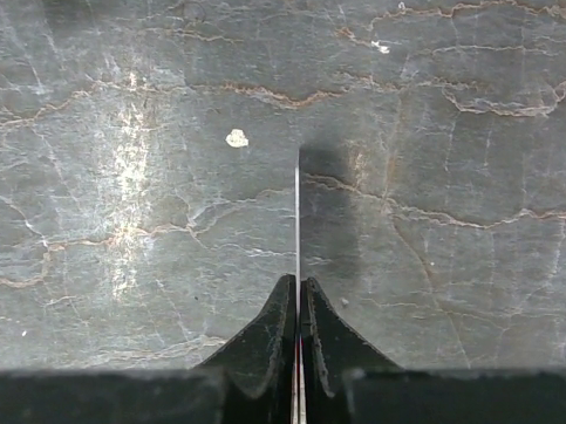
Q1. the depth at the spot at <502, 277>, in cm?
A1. 16.6

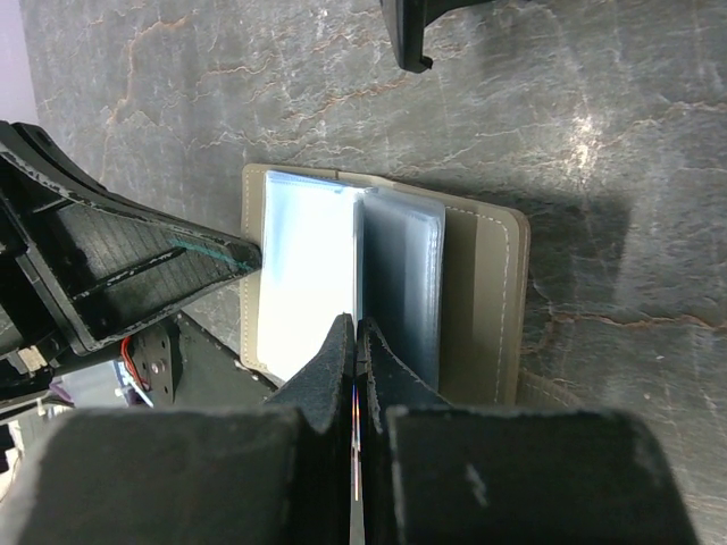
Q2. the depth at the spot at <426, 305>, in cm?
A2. 13.2

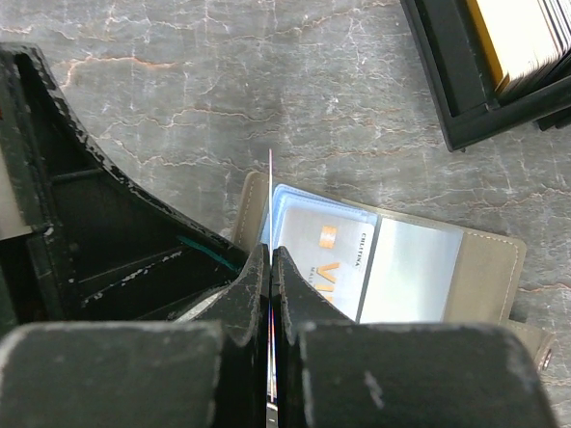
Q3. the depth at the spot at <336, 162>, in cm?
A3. 22.6

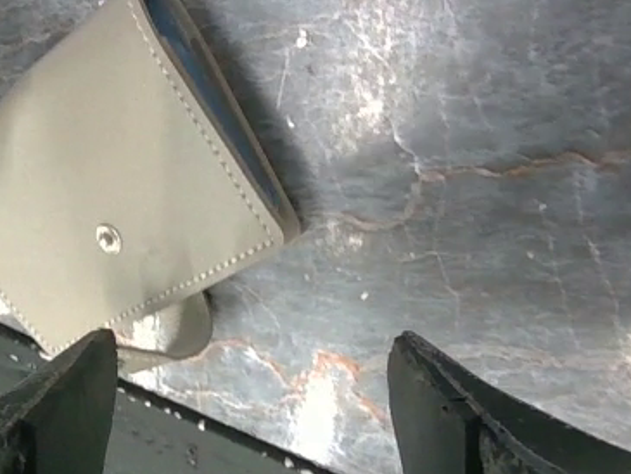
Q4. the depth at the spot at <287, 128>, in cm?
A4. 17.4

